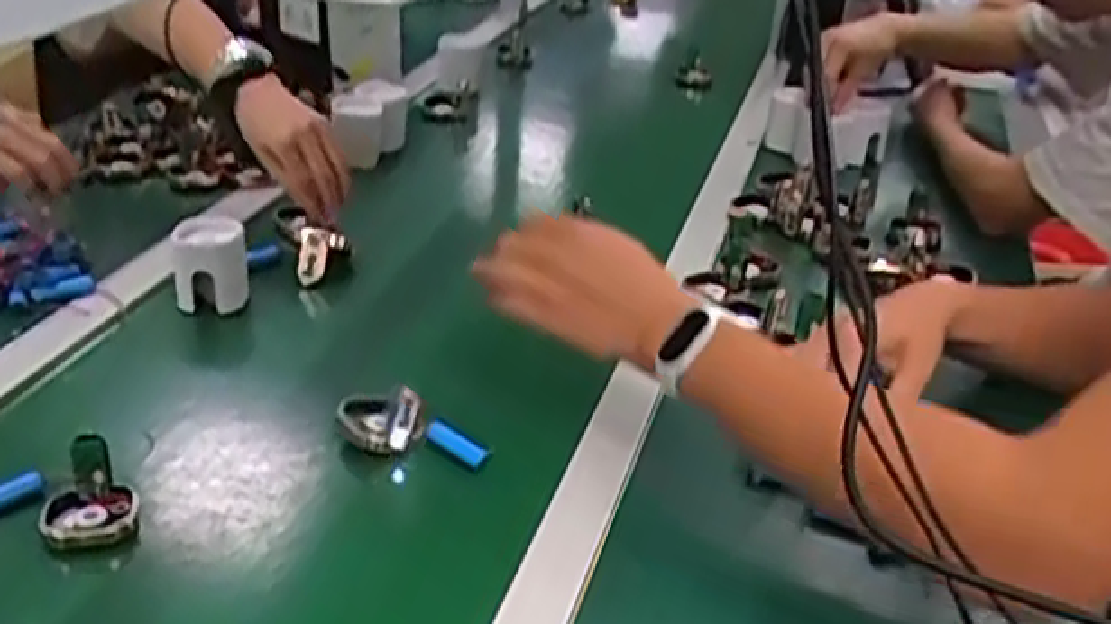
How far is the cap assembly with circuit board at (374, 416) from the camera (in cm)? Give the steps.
Endpoints: (336, 419), (424, 419)
Physical span ≈ 6.1 cm
Span in pixels = 424 − 336 = 88 px
Focal length ≈ 1160 px
Distance = focal length × physical span / span in pixels = 1160 × 6.1 / 88 = 80.4 cm
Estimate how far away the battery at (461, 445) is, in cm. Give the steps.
Endpoints: (427, 426), (484, 463)
Physical span ≈ 4.8 cm
Span in pixels = √((484 − 427)² + (463 − 426)²) = 68 px
Distance = focal length × physical span / span in pixels = 1160 × 4.8 / 68 = 81.9 cm
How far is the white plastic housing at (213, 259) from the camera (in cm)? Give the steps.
Endpoints: (219, 215), (219, 314)
Physical span ≈ 8.4 cm
Span in pixels = 314 − 215 = 99 px
Distance = focal length × physical span / span in pixels = 1160 × 8.4 / 99 = 98.4 cm
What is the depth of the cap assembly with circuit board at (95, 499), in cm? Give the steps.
Endpoints: (90, 432), (90, 548)
Physical span ≈ 7.2 cm
Span in pixels = 548 − 432 = 116 px
Distance = focal length × physical span / span in pixels = 1160 × 7.2 / 116 = 72.0 cm
